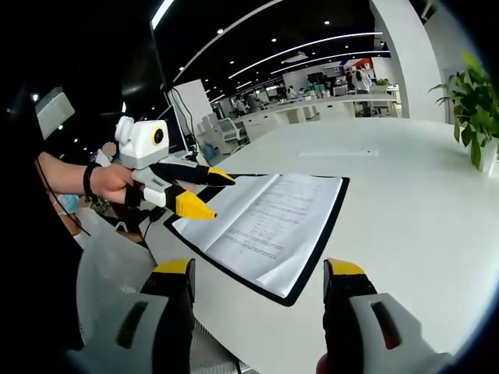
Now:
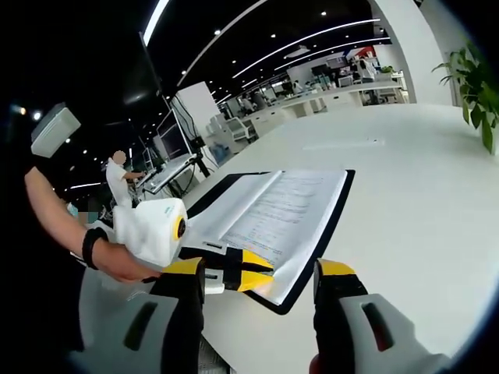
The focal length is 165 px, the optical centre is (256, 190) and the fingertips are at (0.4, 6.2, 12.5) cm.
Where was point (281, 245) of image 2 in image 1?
[283, 242]
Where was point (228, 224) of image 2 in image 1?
[229, 221]
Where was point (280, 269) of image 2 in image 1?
[283, 265]
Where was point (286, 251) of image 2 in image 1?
[288, 248]
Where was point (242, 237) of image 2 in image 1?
[244, 234]
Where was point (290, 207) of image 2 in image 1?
[290, 208]
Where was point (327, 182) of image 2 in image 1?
[325, 188]
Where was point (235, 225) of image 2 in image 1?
[235, 222]
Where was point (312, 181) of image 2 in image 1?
[310, 185]
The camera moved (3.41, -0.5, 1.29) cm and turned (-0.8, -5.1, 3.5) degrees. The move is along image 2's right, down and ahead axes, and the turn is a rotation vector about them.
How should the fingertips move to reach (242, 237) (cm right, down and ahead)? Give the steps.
In image 1: (244, 234)
Lens distortion: small
Corrected for the turn = (244, 234) rotated by (0.8, 5.1, -3.5) degrees = (261, 232)
Shift in x = 261 - 242 = 19 px
Pixels from centre = 261 - 256 = 5 px
Depth = (focal length * move right - pixels from centre * move ahead) / shift = (165 * 3.41 - 5 * 1.29) / 19 = (562.65 - 6.45) / 19 = 556.2 / 19 = 29.3 cm
Right of the camera ≈ -2.4 cm
Down from the camera ≈ 8.5 cm
Offset = (right, down, depth) - fingertips = (-2.4, 8.5, 29.3) - (0.4, 6.2, 12.5) = (-2.8, 2.3, 16.8) cm
Between the fingers? no
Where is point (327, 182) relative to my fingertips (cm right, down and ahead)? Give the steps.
In image 1: (325, 188)
Lens distortion: too large to triangulate
Depth ≈ 32.4 cm
Right of the camera ≈ 15.0 cm
Down from the camera ≈ -1.7 cm
Offset = (right, down, depth) - fingertips = (15.0, -1.7, 32.4) - (0.4, 6.2, 12.5) = (14.6, -7.9, 19.9) cm
Between the fingers? no
